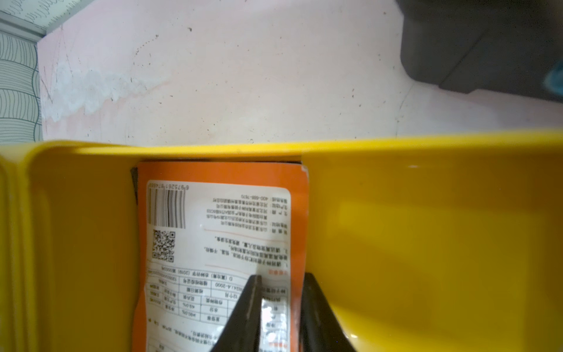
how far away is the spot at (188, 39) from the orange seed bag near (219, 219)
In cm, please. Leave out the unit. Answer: 22.3
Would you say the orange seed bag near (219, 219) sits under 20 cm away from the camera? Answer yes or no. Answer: yes
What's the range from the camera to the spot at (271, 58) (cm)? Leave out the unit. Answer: 18.6
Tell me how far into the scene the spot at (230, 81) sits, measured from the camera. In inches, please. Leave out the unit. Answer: 8.1
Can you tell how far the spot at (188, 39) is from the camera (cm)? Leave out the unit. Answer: 23.2
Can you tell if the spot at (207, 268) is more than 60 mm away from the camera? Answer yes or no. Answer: yes
